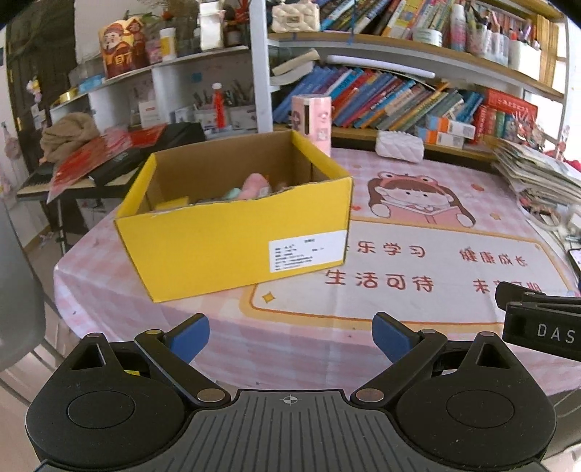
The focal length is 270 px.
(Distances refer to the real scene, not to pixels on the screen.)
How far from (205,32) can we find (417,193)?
65.4 cm

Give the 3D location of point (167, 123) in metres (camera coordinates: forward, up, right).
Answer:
(0.783, 0.435, -0.427)

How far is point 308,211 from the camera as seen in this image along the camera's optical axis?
0.878 ft

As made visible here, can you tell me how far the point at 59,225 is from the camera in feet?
3.19

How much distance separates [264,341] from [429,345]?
0.22 m

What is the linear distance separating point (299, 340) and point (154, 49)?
3.306ft

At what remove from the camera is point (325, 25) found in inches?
21.19

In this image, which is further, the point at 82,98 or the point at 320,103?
the point at 82,98

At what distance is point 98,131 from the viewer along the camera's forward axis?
2.809 feet

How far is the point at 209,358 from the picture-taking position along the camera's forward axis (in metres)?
0.34

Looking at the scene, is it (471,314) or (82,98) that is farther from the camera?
(82,98)

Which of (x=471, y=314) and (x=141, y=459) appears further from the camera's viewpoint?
(x=471, y=314)

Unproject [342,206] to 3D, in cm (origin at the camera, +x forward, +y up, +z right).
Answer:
(27.6, 4.6, 5.3)

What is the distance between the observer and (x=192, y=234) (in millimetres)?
245

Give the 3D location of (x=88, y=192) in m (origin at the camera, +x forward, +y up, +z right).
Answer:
(0.594, 0.165, -0.573)

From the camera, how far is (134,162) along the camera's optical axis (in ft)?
2.01

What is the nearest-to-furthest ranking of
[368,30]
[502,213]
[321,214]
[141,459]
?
1. [141,459]
2. [321,214]
3. [502,213]
4. [368,30]

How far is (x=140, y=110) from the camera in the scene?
0.83 m

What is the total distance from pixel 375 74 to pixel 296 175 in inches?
18.43

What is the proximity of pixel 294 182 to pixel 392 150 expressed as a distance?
308 mm

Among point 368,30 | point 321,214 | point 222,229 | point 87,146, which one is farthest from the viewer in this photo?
point 87,146

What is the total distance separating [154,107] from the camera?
80.6 centimetres

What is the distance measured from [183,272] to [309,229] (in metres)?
0.14
